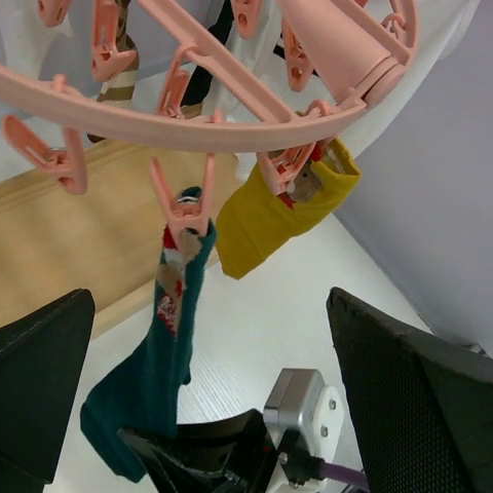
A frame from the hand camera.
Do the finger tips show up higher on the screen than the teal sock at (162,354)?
yes

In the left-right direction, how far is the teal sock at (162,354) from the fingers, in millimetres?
28 millimetres left

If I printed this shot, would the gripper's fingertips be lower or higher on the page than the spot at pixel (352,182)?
lower

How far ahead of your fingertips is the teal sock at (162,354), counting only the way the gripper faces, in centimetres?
3.3 centimetres

